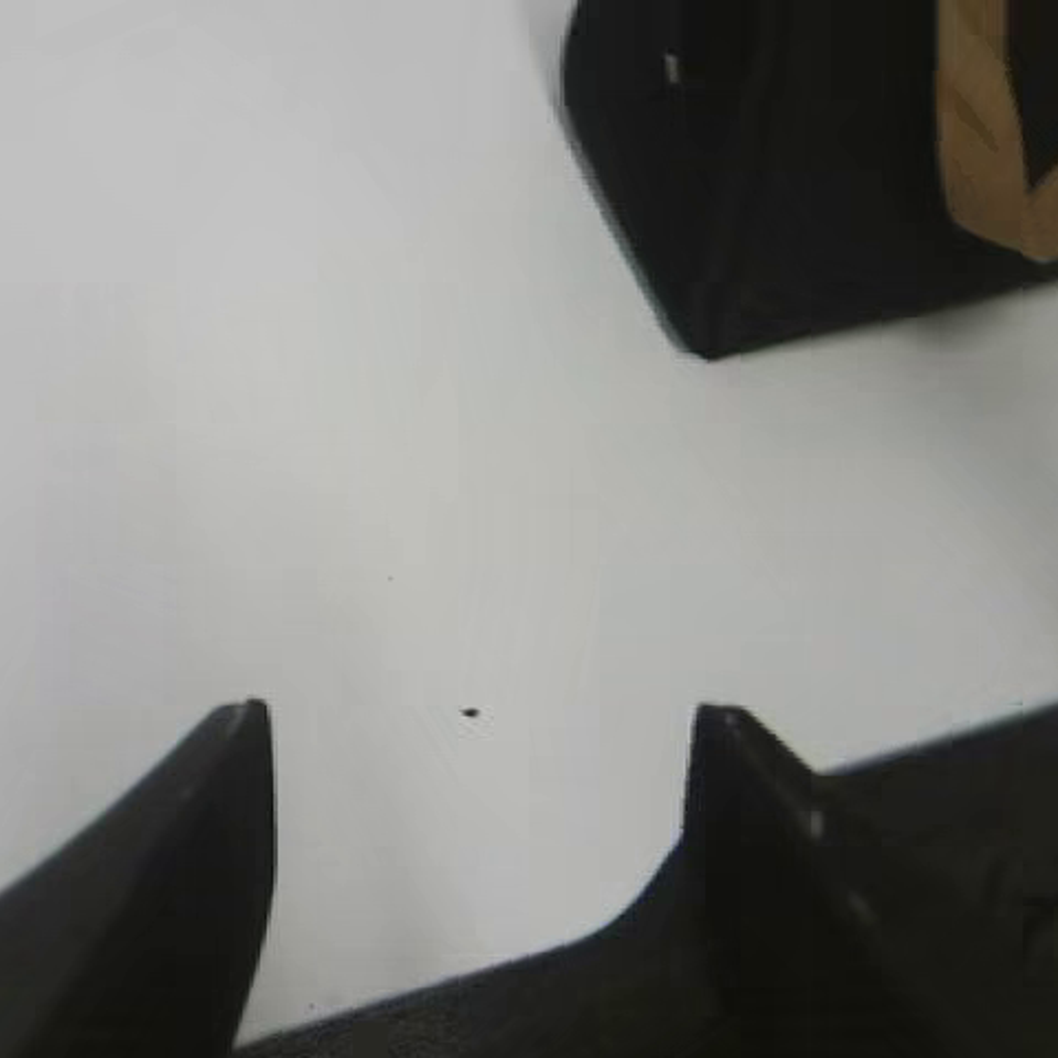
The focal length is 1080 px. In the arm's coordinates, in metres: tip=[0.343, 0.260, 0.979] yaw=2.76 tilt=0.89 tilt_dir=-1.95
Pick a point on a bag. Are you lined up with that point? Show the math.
Bag: at (779, 186)
Going straight down, the gripper lands at: (466, 990)
Error right in the picture ≈ 0.103 m
Error up in the picture ≈ 0.241 m
Picture right, in the arm's axes = (cos(yaw), sin(yaw)) = (cos(2.76), sin(2.76)) = (-0.928, 0.372)
Picture up, in the arm's axes = (-sin(yaw), cos(yaw)) = (-0.372, -0.928)
Move = error right · picture right + error up · picture up = 0.103 · (-0.928, 0.372) + 0.241 · (-0.372, -0.928) = (-0.185, -0.185) m
Target = tip + move = (0.343, 0.260) + (-0.185, -0.185) = (0.158, 0.075) m
Length of the move = √((-0.185)² + (-0.185)²) = 0.262 m
Lined up (within 0.02 m)? 0.262 ≥ 0.02, so no
